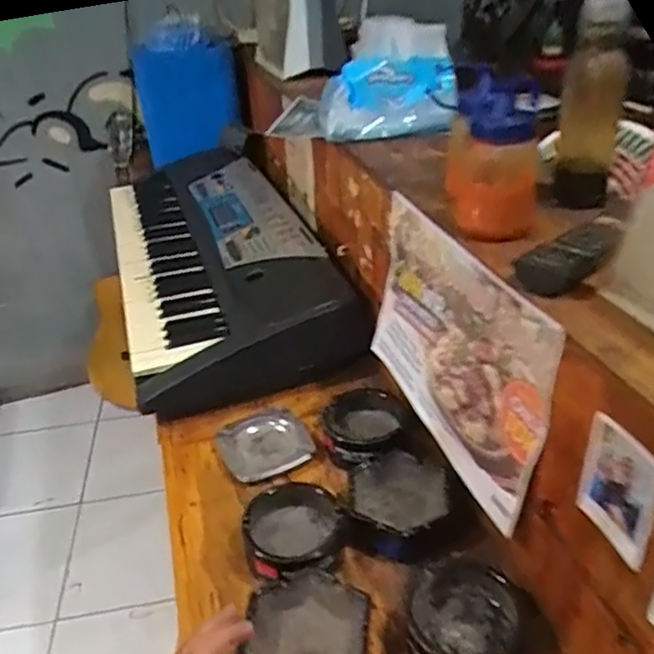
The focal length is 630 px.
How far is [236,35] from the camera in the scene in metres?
1.988

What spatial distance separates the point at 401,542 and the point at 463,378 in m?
0.207

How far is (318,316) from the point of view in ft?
2.786

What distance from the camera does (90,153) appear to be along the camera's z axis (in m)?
2.233

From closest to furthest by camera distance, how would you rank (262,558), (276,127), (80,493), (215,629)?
(215,629)
(262,558)
(276,127)
(80,493)

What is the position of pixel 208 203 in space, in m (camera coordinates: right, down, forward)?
(-0.254, -0.265, 1.344)

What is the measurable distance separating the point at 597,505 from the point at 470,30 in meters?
2.157

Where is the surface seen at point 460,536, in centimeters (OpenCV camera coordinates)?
(14.7, 22.9, 68.7)

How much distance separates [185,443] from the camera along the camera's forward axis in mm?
821

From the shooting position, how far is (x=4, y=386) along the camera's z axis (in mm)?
2434

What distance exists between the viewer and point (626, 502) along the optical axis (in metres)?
0.412

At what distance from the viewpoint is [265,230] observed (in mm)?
1098

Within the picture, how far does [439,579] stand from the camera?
59.9cm

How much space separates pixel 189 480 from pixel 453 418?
340 millimetres

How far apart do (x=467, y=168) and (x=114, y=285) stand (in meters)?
1.917

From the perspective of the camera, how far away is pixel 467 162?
22.93 inches

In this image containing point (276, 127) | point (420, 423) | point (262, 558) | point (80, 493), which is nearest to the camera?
point (262, 558)

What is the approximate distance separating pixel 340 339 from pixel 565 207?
351 mm

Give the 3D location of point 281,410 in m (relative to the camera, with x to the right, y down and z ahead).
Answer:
(-0.061, 0.111, 0.837)

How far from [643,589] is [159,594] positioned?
1517 mm

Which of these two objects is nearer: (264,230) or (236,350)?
(236,350)

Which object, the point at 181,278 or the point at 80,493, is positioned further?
the point at 80,493

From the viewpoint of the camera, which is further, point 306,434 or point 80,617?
point 80,617
